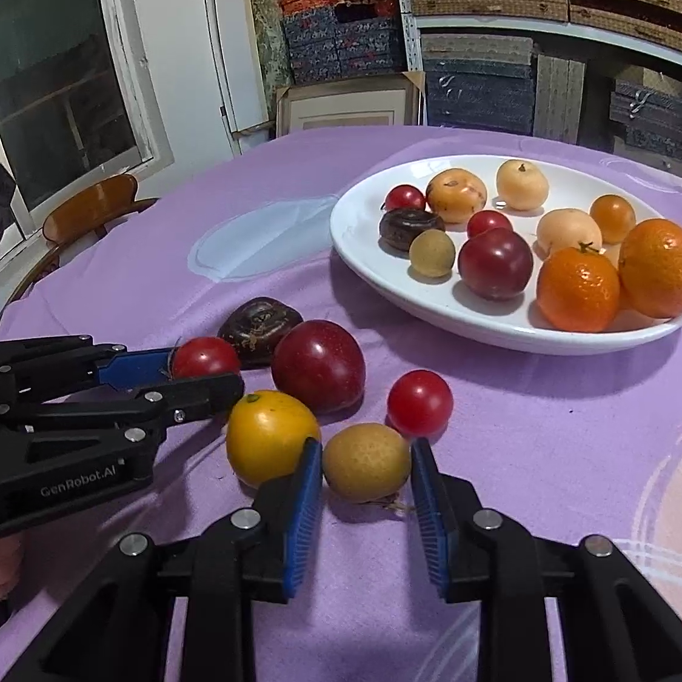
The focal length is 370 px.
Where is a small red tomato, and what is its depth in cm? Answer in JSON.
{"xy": [419, 399], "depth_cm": 14.1}
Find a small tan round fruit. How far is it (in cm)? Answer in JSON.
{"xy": [365, 460], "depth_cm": 11.1}
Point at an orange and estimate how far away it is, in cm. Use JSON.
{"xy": [658, 254], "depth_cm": 12.4}
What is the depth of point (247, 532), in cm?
7.1
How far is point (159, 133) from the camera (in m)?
1.05
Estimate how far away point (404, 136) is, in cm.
54.1
